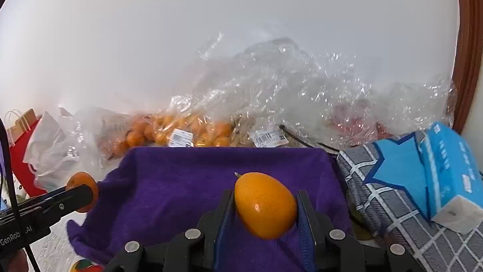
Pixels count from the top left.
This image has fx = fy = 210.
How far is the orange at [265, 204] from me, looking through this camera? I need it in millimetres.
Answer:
99 mm.
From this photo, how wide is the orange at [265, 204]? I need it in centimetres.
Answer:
2.9 cm.
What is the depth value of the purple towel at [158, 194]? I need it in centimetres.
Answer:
27.5 cm.
